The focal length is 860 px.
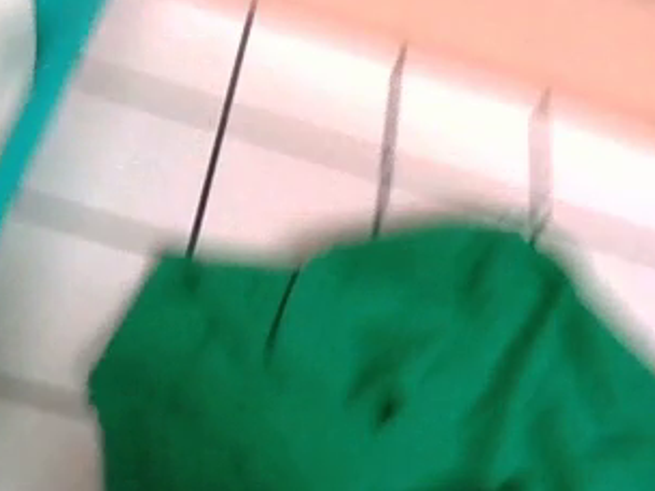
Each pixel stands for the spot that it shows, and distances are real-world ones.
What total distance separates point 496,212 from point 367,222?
88 millimetres

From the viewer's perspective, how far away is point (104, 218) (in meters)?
0.435

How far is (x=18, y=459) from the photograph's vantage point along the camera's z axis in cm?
34.8

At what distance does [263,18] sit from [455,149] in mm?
148

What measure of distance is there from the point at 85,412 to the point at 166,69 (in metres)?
0.226

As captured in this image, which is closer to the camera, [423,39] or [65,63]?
[65,63]

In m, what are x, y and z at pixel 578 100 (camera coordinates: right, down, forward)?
(0.165, -0.094, 0.599)

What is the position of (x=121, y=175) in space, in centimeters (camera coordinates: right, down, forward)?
(-11.0, -3.7, 45.4)

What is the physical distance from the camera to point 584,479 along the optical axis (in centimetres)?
43.1

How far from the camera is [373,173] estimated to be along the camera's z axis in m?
0.514

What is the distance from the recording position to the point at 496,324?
470 mm

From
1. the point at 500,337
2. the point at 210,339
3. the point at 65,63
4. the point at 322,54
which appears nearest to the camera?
the point at 65,63

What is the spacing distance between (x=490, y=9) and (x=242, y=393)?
296mm

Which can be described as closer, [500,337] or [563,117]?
[500,337]

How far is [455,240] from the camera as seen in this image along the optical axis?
0.493 metres

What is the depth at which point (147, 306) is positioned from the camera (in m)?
0.410

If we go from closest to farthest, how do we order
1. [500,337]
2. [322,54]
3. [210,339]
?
1. [210,339]
2. [500,337]
3. [322,54]

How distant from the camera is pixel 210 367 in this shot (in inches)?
15.85

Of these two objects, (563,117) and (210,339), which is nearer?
(210,339)

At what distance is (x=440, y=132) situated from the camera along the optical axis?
1.815ft

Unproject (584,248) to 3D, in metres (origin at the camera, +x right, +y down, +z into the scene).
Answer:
(0.154, 0.003, 0.534)

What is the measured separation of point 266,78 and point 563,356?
0.781ft

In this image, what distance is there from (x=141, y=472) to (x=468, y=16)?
1.153 ft
